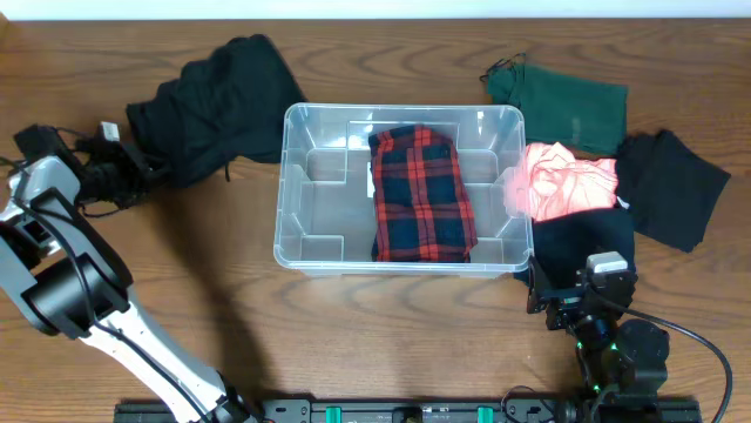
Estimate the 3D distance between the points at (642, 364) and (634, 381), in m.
0.020
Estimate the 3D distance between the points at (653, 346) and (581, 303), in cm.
11.7
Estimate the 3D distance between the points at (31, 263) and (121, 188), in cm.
30.0
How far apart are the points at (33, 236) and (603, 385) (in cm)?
65.5
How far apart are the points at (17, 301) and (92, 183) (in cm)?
31.8
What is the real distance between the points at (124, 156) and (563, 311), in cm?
69.2
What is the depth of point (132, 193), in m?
0.863
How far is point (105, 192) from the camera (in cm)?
81.7
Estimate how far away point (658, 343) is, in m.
0.583
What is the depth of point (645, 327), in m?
0.595
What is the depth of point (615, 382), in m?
0.613
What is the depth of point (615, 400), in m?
0.615
